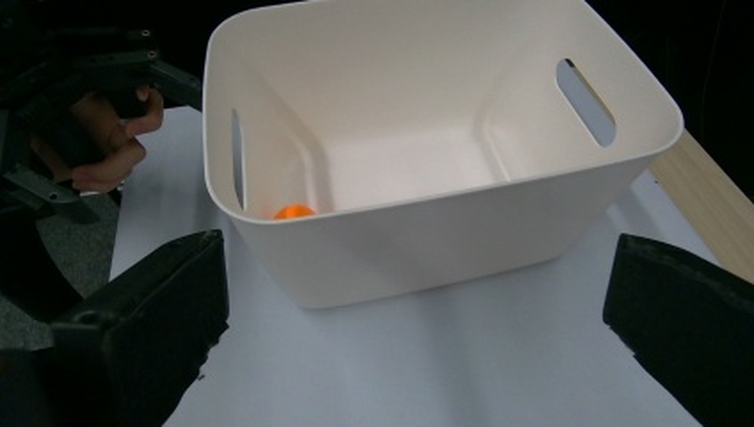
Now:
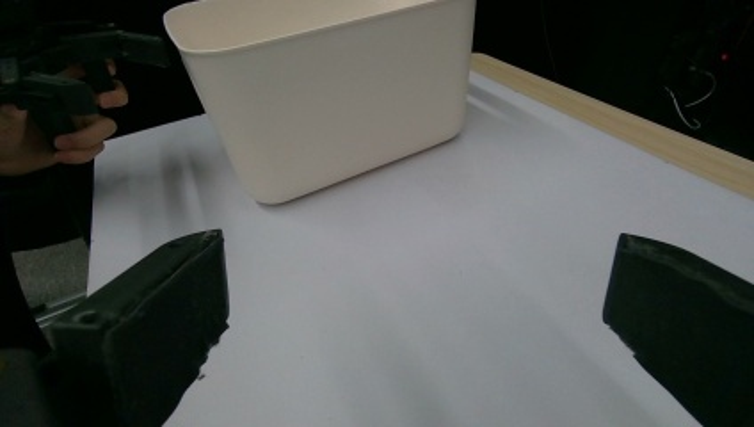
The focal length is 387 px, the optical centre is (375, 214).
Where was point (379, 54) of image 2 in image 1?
[495, 213]
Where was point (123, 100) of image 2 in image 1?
[154, 127]
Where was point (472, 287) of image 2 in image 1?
out of view
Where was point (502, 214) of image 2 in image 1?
[576, 425]
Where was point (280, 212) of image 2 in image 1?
[317, 316]
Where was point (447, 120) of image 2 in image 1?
[552, 249]
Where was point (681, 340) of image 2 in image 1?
on the gripper
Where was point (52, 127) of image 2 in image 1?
[71, 155]
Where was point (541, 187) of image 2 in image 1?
[638, 396]
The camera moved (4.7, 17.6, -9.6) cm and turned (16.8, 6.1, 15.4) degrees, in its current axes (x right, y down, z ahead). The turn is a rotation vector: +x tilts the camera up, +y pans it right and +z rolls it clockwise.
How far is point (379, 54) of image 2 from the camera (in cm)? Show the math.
In image 1: (495, 213)
Lens distortion: small
Without the rotation = (495, 213) rotated by (-16.8, -6.1, -15.4) degrees = (465, 300)
Parallax in y = 300 − 54 = 246 px
Pixels from centre = 300 − 214 = 86 px
Depth = (focal length × move down − pixels from centre × move ahead) / parallax = (387 × 17.6 − 86 × (-9.6)) / 246 = (6811.2 − (-825.6)) / 246 = 7636.8 / 246 = 31.0 cm
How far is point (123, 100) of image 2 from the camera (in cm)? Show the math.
In image 1: (154, 127)
Lens distortion: small
Without the rotation = (154, 127) rotated by (-16.8, -6.1, -15.4) degrees = (95, 310)
Parallax in y = 310 − 100 = 210 px
Pixels from centre = 310 − 214 = 96 px
Depth = (focal length × move down − pixels from centre × move ahead) / parallax = (387 × 17.6 − 96 × (-9.6)) / 210 = (6811.2 − (-921.6)) / 210 = 7732.8 / 210 = 36.8 cm
